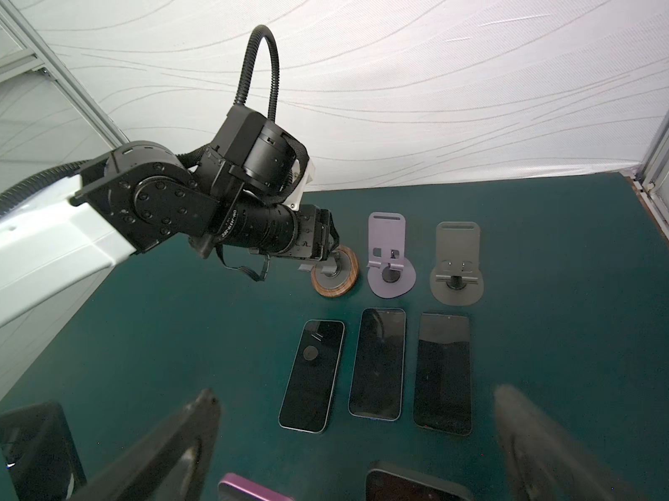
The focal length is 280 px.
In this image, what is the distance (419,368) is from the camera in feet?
1.269

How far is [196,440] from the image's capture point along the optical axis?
0.277 ft

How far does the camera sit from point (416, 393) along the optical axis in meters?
0.368

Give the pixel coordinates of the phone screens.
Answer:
(377, 364)

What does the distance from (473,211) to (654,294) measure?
0.275 meters

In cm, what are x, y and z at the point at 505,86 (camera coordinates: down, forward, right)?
(-26.5, 46.0, 29.6)

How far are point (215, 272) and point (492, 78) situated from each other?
63.9cm

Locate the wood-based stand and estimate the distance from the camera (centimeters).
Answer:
(335,282), 49.6 centimeters

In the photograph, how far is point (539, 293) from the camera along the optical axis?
0.401 meters

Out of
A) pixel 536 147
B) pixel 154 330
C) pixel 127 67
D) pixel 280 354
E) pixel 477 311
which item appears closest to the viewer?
pixel 477 311

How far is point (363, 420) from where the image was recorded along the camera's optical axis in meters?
0.372

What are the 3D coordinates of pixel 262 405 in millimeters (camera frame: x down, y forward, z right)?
(211, 424, -102)

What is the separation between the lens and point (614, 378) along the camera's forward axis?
1.033 feet

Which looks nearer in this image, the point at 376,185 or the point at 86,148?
the point at 376,185

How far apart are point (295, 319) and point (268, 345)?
5.9cm

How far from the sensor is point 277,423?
0.402 m

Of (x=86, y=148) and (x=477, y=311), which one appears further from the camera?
(x=86, y=148)

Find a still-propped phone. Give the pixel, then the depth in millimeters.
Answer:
(414, 485), 172 millimeters

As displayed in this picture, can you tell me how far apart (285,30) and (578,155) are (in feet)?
1.921

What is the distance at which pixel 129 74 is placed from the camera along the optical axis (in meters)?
0.643
